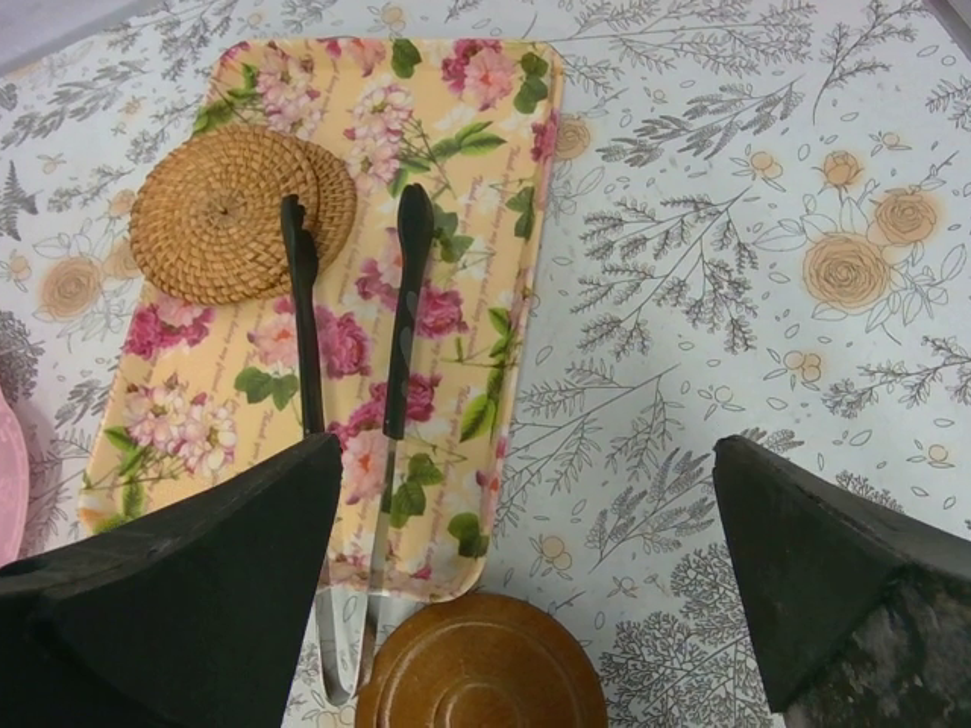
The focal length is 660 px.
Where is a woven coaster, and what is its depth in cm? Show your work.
Location: (208, 251)
Opposite edges: (132, 215), (352, 215)
Size in the image = 352 - 132 = 220 px
Physical size ≈ 12.4 cm
Depth = focal length · physical size / size in the image = 660 · 12.4 / 220 = 37.2 cm
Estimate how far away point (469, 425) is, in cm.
31.9
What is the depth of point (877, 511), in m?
0.099
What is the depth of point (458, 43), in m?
0.372
